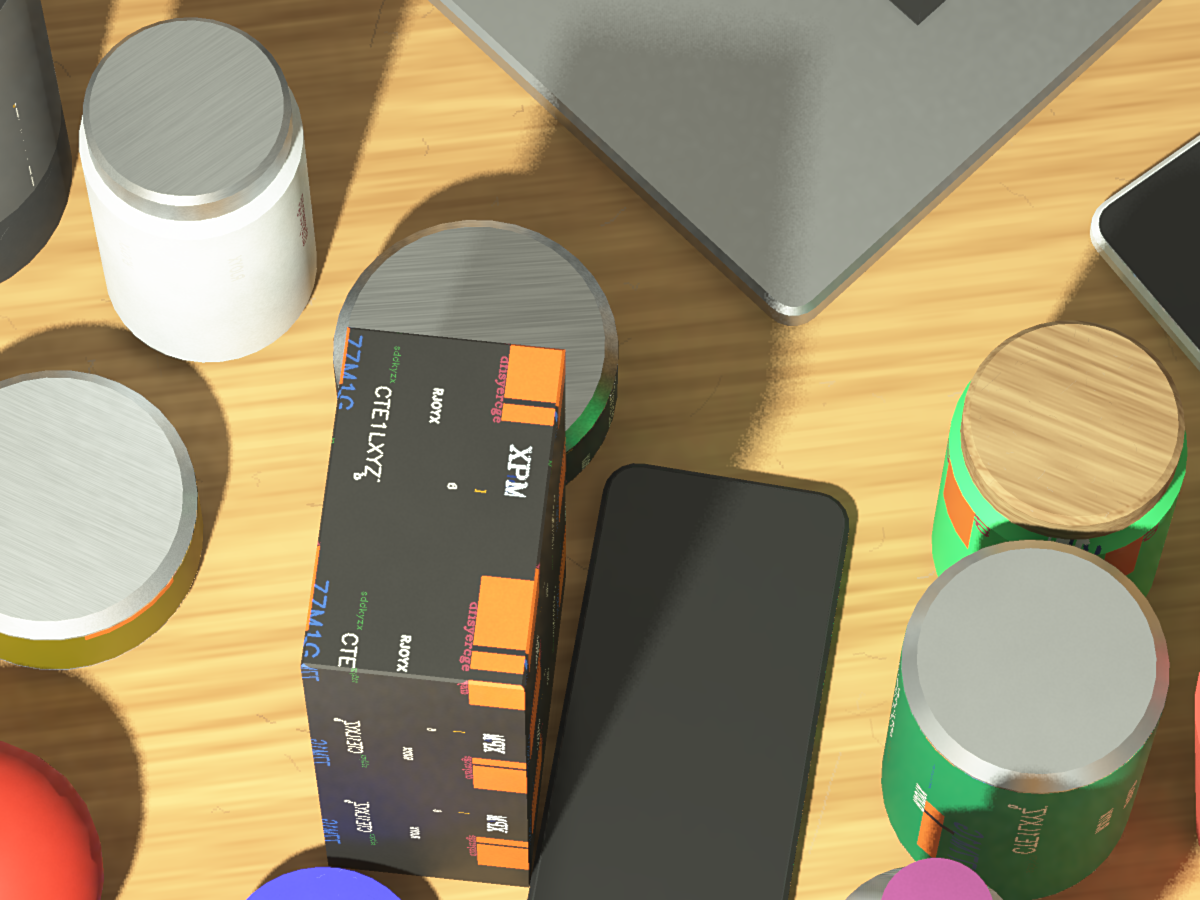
The estimated depth of the jar at [1064, 450] from the camera is 4.9 ft.
The box at [437, 604] sits 4.6 ft from the camera.
In the real scene, the can at [1023, 716] and the jar at [1064, 450] are separated by 0.3 ft, point to point.
Relative to the camera, the can at [1023, 716] sits at a depth of 4.8 ft.
The distance from pixel [476, 681] to pixel [1189, 768] is 0.9 ft.
The scene depth at pixel [819, 386] is 5.3 ft.
